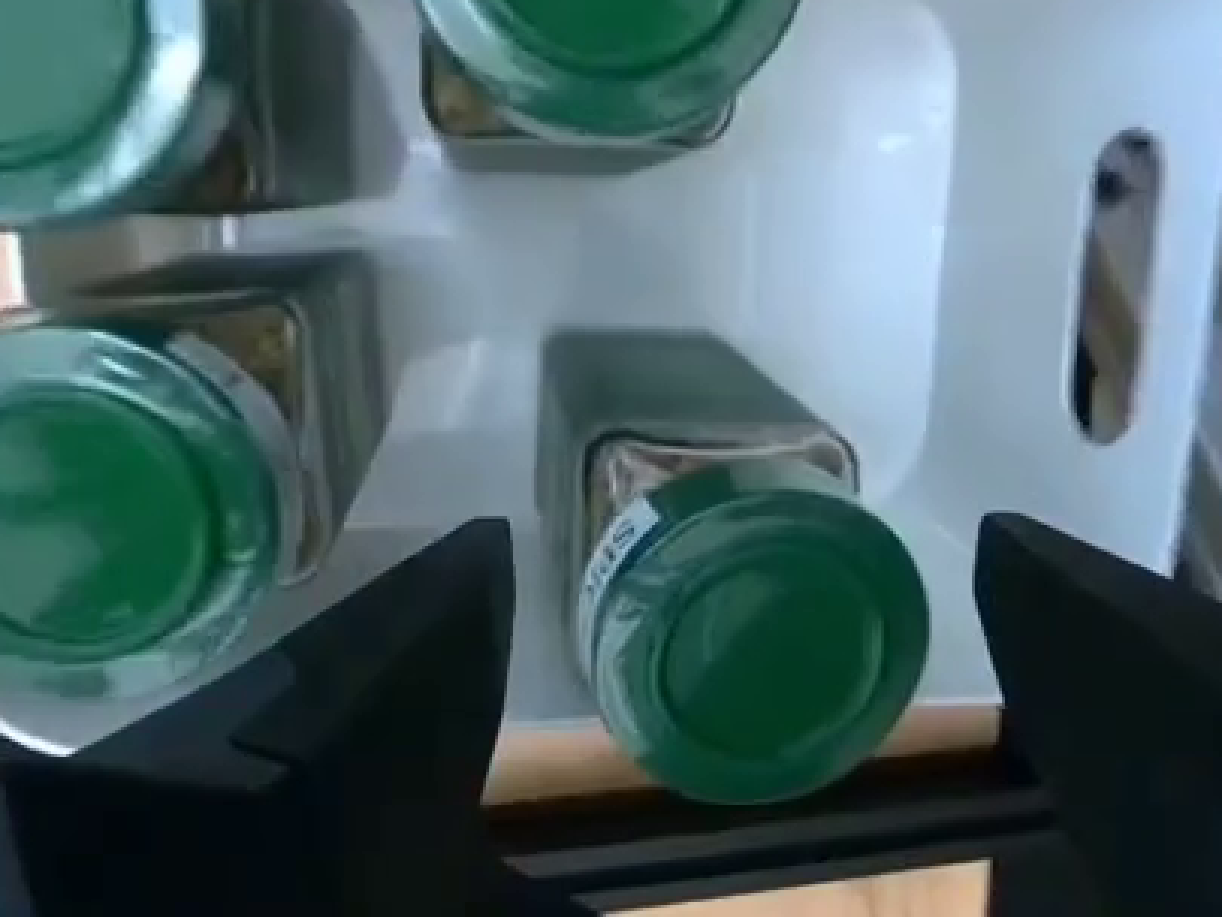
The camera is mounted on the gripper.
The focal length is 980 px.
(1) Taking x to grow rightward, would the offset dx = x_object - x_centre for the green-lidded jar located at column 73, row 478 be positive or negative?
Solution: negative
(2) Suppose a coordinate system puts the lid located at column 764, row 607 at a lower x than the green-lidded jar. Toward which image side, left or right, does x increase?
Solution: left
